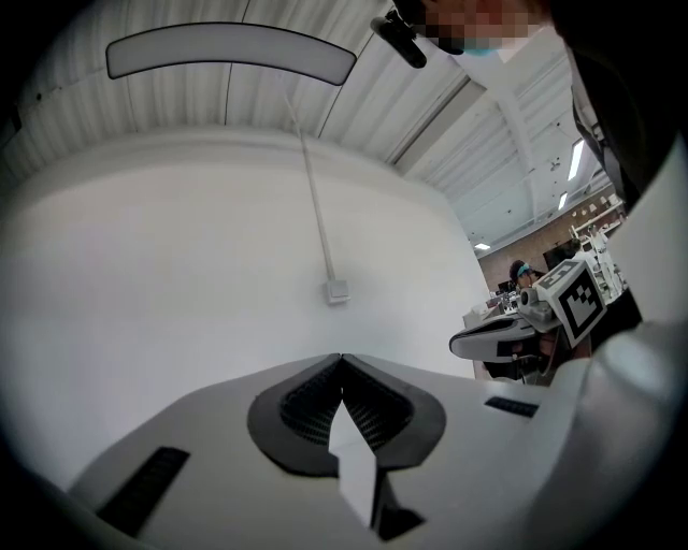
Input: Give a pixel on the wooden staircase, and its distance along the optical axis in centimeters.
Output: No wooden staircase visible.
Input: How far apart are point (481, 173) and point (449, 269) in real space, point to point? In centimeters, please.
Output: 187.9
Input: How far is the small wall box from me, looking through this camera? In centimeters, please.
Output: 59.0
